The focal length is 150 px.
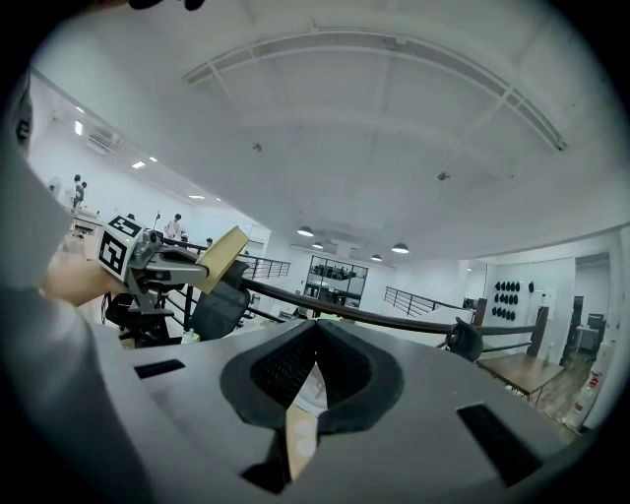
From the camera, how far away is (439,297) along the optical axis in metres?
3.750

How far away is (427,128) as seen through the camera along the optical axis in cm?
163.1

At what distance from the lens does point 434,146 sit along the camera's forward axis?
1.858 meters

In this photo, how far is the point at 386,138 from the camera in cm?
209.1

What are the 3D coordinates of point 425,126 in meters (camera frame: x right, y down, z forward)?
(1.726, -1.908, 1.616)

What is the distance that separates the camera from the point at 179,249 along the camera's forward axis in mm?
223

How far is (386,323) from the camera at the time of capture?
0.950m

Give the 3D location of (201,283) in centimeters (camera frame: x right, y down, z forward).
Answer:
(-19.7, 6.0, 21.9)

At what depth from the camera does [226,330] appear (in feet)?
2.754

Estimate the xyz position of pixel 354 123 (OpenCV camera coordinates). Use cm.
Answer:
(64.9, -204.9, 198.6)

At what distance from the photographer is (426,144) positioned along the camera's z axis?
6.213 feet

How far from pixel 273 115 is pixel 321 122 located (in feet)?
2.755

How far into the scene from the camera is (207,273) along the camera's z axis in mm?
221

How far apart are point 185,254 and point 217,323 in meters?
0.950
